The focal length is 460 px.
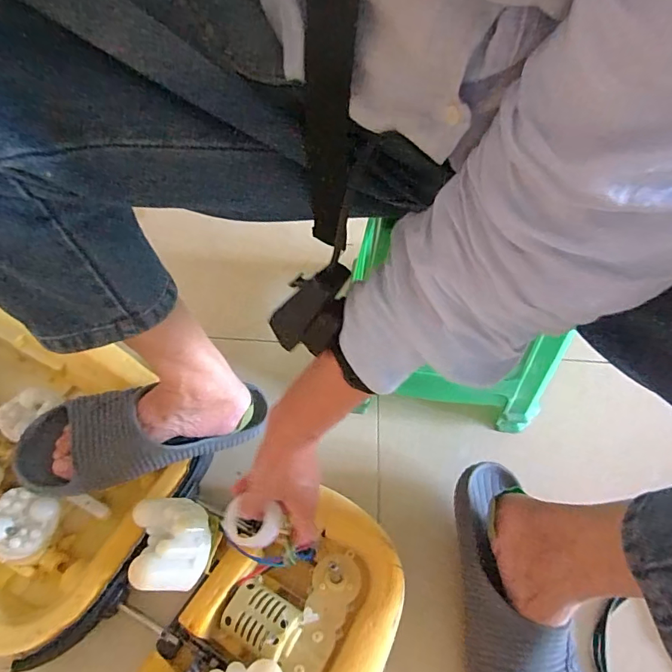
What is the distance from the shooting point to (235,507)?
0.42m

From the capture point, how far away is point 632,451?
25.40 inches

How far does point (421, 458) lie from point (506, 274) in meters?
0.44

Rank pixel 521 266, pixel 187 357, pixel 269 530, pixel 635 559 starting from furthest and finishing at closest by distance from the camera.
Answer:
1. pixel 187 357
2. pixel 269 530
3. pixel 635 559
4. pixel 521 266

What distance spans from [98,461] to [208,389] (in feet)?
0.46

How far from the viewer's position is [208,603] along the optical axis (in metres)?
0.44

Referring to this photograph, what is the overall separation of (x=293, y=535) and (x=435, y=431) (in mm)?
294

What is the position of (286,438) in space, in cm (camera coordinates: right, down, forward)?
(-3.9, 8.0, 35.3)

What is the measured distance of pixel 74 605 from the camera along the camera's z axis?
44.2 centimetres

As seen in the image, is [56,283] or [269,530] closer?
[56,283]

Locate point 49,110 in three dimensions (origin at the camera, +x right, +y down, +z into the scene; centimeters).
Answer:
(-15.2, -11.8, 24.9)

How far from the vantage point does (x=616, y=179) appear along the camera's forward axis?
0.18 m

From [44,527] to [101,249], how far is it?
343 mm

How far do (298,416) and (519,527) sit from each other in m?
0.26

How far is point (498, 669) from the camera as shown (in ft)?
1.47

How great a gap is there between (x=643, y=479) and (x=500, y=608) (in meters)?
0.30

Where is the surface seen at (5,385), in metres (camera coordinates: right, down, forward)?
(-0.480, 0.074, 0.650)

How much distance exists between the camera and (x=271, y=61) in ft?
1.04

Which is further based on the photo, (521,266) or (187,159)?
(187,159)

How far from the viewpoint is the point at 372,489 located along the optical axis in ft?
1.97

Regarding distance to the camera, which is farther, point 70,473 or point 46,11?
point 70,473

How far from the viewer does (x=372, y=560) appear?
466 millimetres

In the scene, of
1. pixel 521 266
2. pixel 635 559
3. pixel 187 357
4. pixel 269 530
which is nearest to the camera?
pixel 521 266
